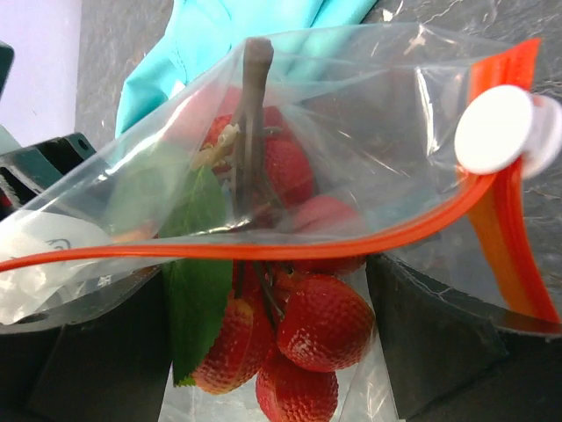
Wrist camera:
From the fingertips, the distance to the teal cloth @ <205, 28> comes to 19.4 cm.
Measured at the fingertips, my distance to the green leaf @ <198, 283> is 4.5 cm.
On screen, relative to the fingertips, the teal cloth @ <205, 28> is higher.
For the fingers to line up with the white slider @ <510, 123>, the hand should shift 7.8 cm to the right.
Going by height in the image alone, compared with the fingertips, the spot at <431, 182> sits higher.
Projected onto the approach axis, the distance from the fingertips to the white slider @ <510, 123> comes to 1.2 cm.
